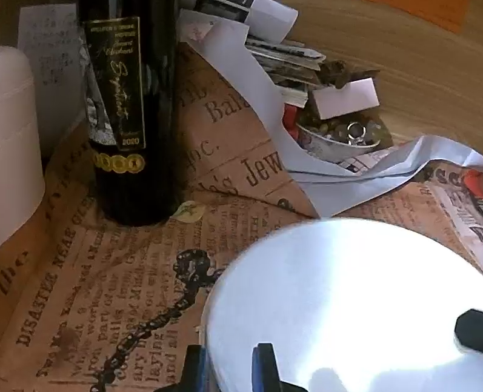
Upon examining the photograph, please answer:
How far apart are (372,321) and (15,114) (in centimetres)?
22.7

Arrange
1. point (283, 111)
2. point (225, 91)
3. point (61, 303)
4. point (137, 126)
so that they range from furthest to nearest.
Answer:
point (283, 111) > point (225, 91) > point (137, 126) > point (61, 303)

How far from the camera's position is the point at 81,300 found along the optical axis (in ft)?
0.701

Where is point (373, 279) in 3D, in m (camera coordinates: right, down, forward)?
(0.070, 0.042, 0.184)

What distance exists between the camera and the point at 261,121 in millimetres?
312

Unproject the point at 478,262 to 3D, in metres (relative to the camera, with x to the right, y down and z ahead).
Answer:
(0.231, 0.055, 0.306)

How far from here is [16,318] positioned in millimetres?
193

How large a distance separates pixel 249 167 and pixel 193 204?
2.18 inches

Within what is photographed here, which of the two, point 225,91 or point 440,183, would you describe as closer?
point 225,91

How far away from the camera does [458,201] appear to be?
41.1 cm

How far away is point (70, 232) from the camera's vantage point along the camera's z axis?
0.886 ft

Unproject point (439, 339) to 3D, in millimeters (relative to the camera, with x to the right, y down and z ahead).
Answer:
(102, 69, 160)

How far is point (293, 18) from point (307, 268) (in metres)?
0.227

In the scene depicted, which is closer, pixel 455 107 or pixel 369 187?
pixel 369 187

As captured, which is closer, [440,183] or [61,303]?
[61,303]

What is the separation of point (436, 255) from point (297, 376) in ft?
0.326

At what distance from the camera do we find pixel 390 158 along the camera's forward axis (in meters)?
0.398

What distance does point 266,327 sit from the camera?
6.14 inches

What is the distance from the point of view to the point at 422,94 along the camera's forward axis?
449 mm

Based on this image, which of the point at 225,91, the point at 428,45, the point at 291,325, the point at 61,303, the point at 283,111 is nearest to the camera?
the point at 291,325

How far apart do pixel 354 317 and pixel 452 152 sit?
1.357 feet

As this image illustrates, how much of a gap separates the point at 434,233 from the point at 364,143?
0.405 feet

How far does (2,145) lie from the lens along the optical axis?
0.181 metres
